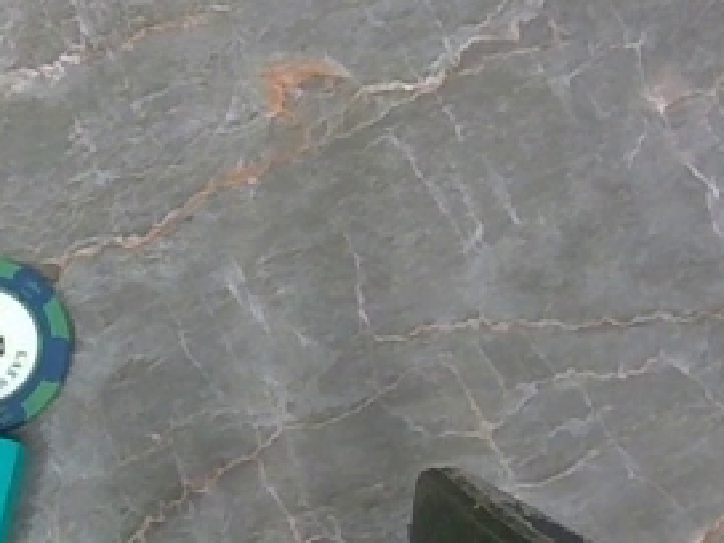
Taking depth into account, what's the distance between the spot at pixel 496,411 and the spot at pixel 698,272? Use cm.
about 5.3 cm

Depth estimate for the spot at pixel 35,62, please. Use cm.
about 26.5 cm

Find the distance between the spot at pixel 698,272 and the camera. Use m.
about 0.270 m

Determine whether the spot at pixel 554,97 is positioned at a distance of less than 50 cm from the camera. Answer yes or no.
yes

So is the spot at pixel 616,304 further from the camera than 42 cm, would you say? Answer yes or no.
no

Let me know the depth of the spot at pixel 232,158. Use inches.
about 10.4 in

